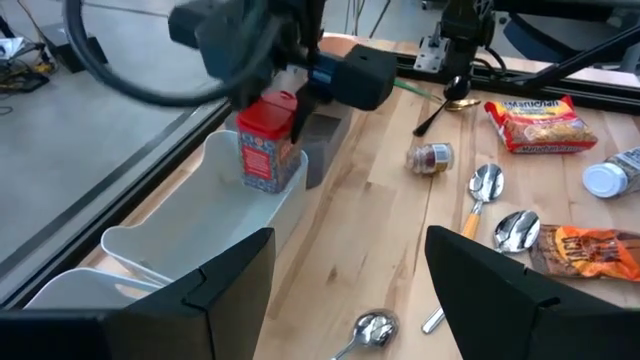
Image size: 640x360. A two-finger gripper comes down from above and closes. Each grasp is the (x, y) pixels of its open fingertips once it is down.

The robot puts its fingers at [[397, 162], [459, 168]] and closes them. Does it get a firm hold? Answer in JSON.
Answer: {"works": true}

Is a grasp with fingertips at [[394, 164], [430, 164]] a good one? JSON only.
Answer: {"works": false, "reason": "finger_hits_object"}

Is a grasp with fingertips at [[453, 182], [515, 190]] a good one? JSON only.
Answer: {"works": true}

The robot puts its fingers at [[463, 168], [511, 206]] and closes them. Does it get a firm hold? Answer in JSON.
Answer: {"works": true}

